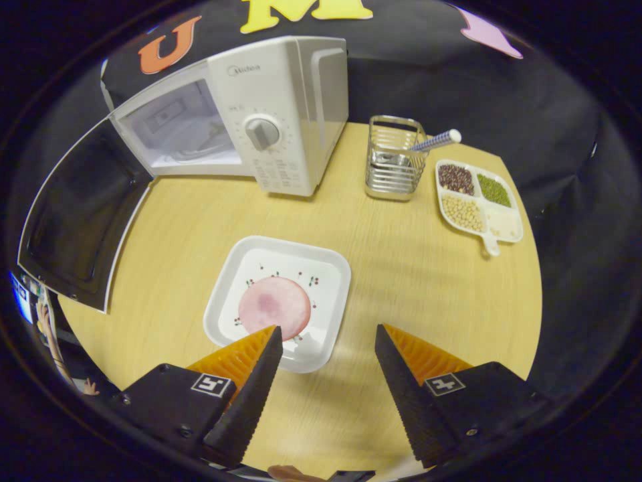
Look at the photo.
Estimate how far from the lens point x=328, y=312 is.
22.9 cm

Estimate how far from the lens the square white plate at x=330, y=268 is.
25.6 cm

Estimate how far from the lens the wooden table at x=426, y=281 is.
24.1 cm

